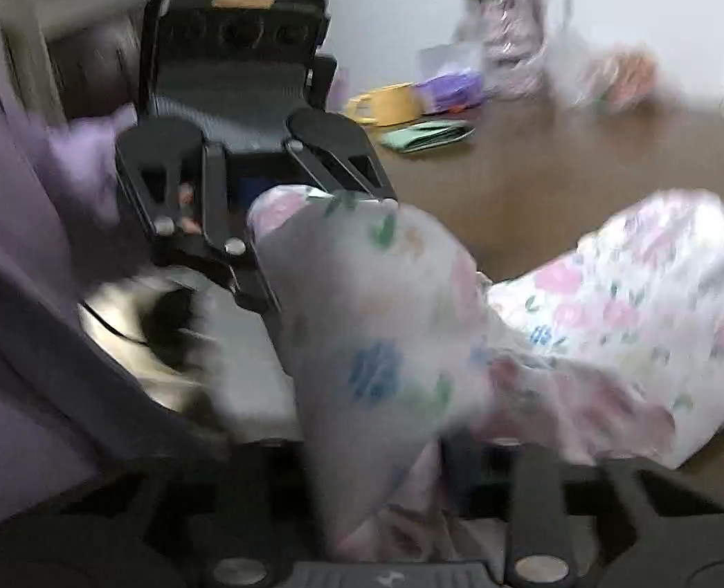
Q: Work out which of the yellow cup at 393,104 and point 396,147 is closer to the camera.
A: point 396,147
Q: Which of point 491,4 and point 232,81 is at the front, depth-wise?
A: point 232,81
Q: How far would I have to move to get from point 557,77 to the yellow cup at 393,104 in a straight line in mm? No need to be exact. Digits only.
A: 345
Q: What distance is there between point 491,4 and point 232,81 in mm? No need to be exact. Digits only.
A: 1025
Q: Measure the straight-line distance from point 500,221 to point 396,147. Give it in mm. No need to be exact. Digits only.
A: 366
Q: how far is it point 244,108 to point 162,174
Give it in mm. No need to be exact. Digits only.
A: 63
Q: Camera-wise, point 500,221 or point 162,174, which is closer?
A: point 162,174
